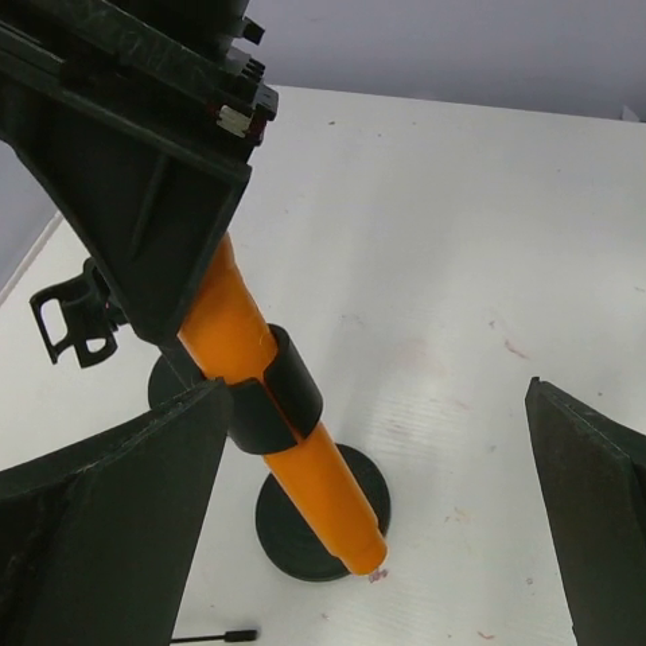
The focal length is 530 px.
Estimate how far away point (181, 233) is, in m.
0.17
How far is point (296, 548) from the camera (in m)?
0.42
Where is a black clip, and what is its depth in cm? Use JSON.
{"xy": [92, 316], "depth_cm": 32.7}
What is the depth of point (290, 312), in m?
0.54
